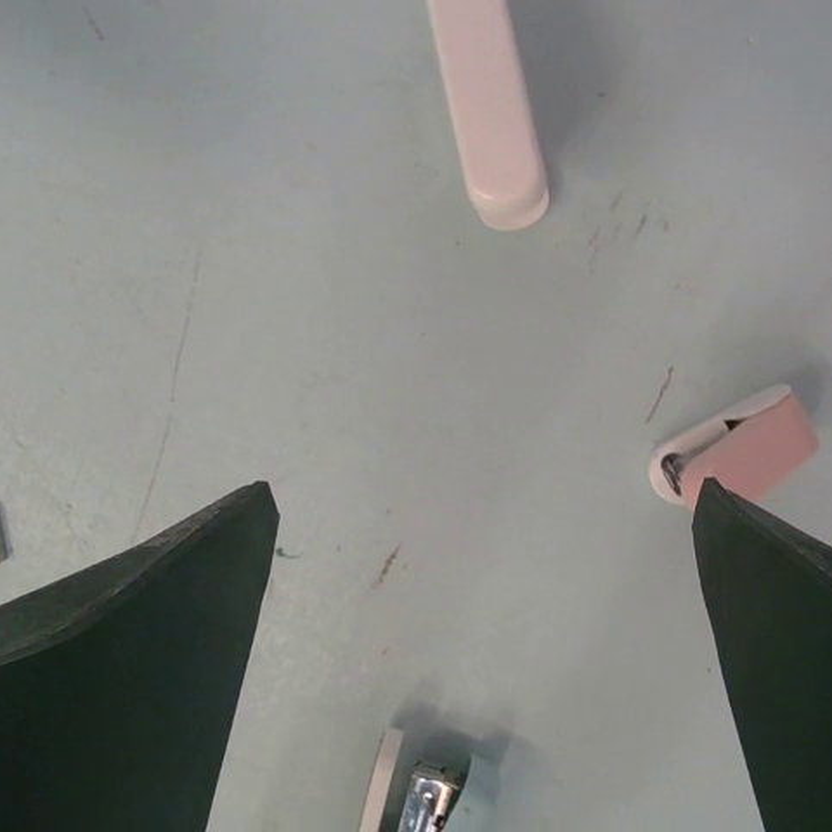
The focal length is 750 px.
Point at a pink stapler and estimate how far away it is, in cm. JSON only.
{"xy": [751, 442], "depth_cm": 27.2}
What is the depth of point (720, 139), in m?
0.299
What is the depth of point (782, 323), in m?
0.307
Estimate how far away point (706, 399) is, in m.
0.314
